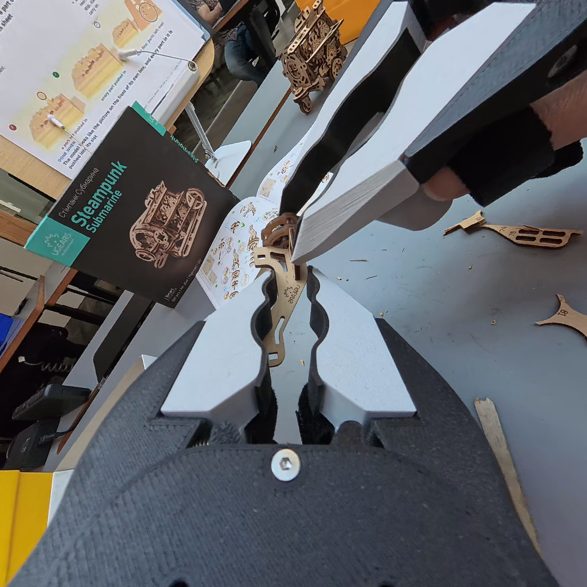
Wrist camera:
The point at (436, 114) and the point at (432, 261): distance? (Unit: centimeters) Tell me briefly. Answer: Somewhere around 13.0 cm.
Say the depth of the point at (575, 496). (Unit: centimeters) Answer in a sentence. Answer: The camera is 10.5 cm from the point at (575, 496).
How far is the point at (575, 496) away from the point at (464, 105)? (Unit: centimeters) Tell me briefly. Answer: Close to 16.1 cm.
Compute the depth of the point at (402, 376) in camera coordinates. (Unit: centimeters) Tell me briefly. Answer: 7.2 cm or so.
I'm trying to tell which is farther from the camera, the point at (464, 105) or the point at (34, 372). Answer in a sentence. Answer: My answer is the point at (34, 372).
